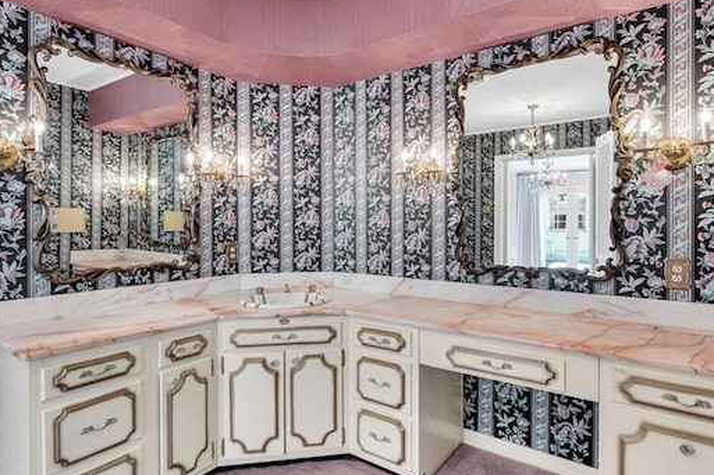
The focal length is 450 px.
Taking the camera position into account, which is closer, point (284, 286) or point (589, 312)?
point (589, 312)

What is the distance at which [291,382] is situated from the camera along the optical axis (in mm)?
2368

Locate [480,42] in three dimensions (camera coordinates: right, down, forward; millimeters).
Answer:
(680, -1067, 2410)

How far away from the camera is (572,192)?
2244 millimetres

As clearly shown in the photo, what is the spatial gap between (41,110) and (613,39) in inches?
109

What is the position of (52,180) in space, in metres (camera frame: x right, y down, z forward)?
(-1.48, -0.28, 2.22)

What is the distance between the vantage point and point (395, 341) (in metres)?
2.21

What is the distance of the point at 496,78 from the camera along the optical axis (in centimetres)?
246

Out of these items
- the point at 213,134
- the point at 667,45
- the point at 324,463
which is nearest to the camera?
the point at 667,45

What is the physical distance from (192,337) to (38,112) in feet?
4.28

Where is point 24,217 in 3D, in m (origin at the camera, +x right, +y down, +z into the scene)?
(-1.56, -0.09, 2.14)

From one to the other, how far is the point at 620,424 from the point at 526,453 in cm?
95

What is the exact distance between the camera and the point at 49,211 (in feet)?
7.21

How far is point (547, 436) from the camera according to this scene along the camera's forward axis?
2.35 m

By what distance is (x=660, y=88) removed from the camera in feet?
6.65

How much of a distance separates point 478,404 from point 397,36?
6.90 feet

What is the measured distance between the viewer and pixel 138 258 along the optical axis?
2584 mm

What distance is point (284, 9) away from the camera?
262 centimetres

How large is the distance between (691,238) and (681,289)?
23 cm

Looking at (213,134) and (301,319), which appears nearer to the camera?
(301,319)

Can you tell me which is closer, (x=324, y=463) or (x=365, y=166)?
(x=324, y=463)

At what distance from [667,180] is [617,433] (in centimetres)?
117

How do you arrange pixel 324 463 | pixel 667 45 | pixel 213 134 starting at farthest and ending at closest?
pixel 213 134 → pixel 324 463 → pixel 667 45
